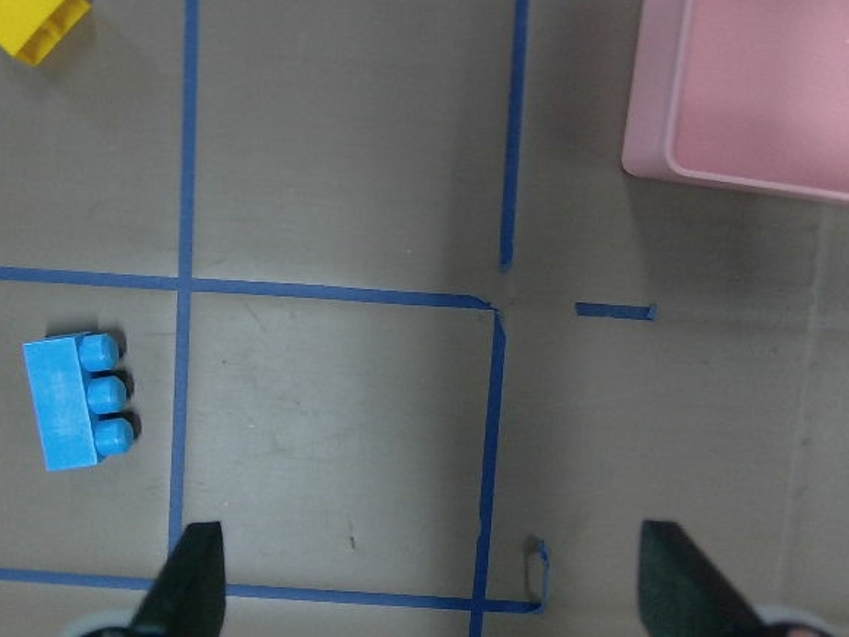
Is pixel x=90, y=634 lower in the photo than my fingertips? yes
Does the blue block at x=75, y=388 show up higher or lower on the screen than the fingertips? higher
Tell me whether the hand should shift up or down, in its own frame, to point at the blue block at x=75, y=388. down
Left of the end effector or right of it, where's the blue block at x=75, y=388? left
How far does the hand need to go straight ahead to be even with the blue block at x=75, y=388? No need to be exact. about 324 mm
